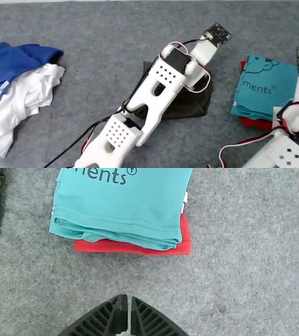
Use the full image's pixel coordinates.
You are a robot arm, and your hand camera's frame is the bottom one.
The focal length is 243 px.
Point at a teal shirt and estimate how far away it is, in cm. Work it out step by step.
Position in the image: (128, 187)
Edges: (55, 189), (187, 194)
Size in the image = √((187 − 55)² + (194 − 189)²) = 132 px
Physical size ≈ 14.8 cm
Depth = focal length × physical size ÷ size in the image = 243 × 14.8 ÷ 132 = 27.2 cm
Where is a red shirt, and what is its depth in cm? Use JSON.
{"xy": [128, 246], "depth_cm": 27.9}
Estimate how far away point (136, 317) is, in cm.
12.3
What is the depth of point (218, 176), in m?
0.359
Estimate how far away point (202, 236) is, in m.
0.347
